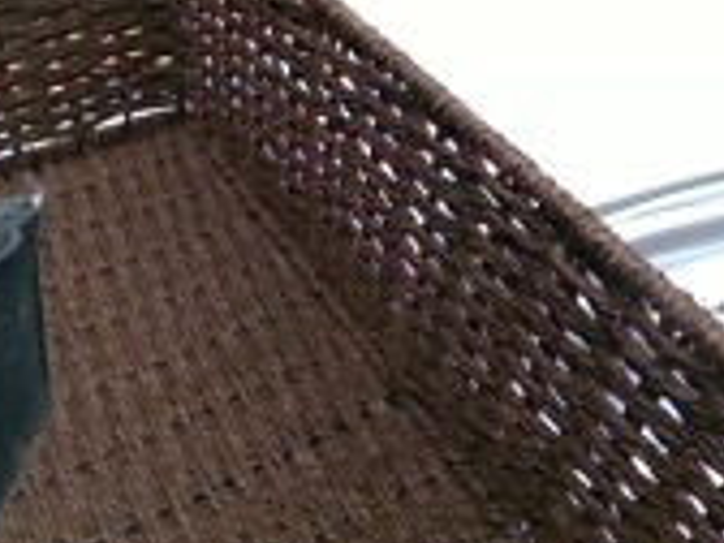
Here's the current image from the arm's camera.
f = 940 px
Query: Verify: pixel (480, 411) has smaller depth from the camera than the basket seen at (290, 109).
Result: yes
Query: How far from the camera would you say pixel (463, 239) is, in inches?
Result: 9.8 inches
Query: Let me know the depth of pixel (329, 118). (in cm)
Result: 29.3 centimeters
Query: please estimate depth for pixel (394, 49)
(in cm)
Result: 25.3 centimeters
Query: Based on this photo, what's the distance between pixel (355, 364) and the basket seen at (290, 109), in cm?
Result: 8.9 centimeters
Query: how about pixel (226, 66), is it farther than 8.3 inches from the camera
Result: yes
